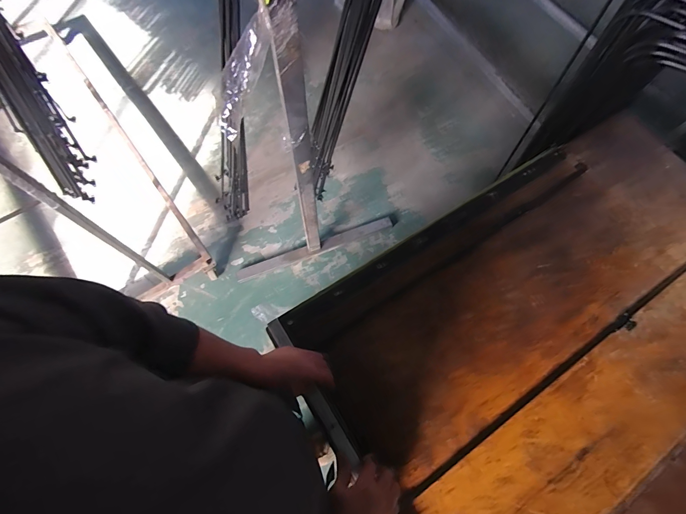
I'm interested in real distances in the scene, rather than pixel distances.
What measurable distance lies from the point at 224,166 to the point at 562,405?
1142mm

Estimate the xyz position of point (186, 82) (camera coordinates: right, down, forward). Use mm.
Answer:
(-923, -1035, 1961)

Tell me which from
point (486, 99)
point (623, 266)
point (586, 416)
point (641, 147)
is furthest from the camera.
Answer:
point (486, 99)

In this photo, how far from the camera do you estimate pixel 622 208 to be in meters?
0.861

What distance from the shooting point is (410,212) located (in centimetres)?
170.0

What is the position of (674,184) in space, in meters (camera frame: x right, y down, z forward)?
(0.888, -0.193, 0.889)

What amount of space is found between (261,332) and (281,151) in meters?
0.963

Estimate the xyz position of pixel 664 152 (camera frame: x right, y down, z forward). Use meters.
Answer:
(0.891, -0.289, 0.919)

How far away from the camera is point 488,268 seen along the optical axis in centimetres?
77.4

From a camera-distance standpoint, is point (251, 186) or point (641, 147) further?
point (251, 186)

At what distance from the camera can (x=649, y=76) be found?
92.8 centimetres

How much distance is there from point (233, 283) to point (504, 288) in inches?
45.77

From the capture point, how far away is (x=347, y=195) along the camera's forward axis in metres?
1.713

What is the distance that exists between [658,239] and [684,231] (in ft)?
0.257

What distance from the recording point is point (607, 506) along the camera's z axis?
0.614m

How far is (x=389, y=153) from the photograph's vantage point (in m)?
1.852

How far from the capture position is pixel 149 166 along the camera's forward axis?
66.48 inches

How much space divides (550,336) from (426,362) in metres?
0.289

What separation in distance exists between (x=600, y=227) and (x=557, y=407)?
18.25 inches

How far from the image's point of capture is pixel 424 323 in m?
0.726

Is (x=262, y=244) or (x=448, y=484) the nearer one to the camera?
(x=448, y=484)

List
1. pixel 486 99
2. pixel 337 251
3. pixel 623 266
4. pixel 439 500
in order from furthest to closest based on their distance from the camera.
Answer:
pixel 486 99 > pixel 337 251 > pixel 623 266 > pixel 439 500

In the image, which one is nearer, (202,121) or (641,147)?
(641,147)
